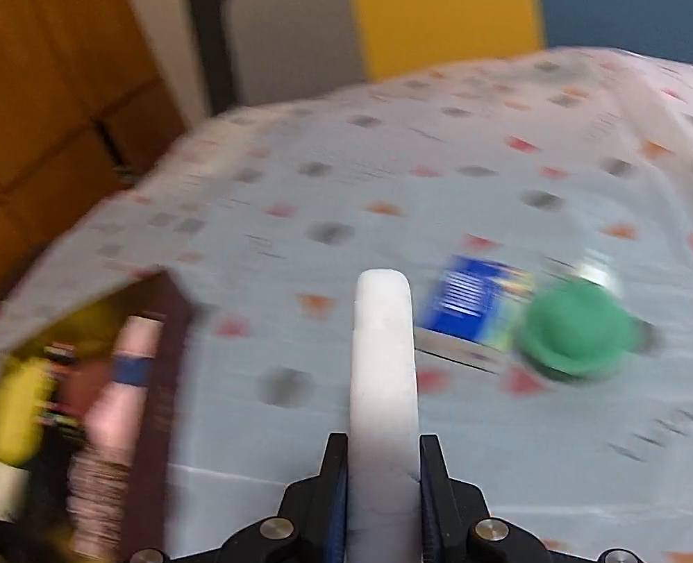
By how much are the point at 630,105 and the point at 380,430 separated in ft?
1.707

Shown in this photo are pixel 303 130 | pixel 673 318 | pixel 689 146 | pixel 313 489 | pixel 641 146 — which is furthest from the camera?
pixel 303 130

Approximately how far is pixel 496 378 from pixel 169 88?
1.651m

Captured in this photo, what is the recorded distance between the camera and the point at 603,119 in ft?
1.379

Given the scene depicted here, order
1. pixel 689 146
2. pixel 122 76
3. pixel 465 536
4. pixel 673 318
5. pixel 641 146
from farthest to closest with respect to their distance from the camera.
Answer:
pixel 122 76
pixel 641 146
pixel 689 146
pixel 673 318
pixel 465 536

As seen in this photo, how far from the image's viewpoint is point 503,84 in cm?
63.4

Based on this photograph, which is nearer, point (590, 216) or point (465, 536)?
point (465, 536)

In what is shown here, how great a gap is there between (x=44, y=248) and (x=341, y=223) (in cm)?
80.7

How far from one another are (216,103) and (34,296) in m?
0.825

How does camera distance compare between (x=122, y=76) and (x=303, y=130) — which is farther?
(x=122, y=76)

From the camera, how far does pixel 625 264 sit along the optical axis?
27.9cm

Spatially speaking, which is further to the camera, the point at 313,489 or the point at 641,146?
the point at 641,146

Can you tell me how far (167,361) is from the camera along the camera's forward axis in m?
0.302

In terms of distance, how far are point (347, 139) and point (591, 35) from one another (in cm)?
57.1

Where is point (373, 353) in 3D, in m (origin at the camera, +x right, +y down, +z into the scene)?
(0.008, 0.020, 0.120)

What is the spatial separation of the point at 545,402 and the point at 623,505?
78mm

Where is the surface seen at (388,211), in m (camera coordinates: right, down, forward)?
(0.040, -0.069, 0.414)

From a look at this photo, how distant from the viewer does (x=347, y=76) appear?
3.049 feet

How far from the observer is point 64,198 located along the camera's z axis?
107.8 cm

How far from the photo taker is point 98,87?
3.774 feet

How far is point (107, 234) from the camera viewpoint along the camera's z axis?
651 mm

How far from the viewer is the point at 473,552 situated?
0.222 ft

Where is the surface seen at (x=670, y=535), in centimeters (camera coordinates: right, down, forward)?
(16.1, 12.2, 13.8)
